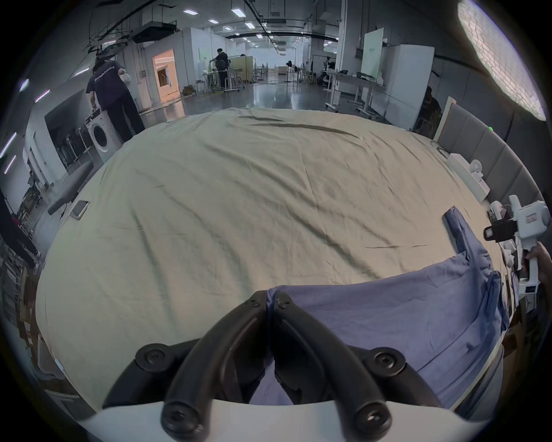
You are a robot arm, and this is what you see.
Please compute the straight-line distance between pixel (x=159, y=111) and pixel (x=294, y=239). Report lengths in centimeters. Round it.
577
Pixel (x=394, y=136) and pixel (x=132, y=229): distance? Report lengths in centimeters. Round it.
98
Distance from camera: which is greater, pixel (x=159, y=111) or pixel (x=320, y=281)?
pixel (x=159, y=111)
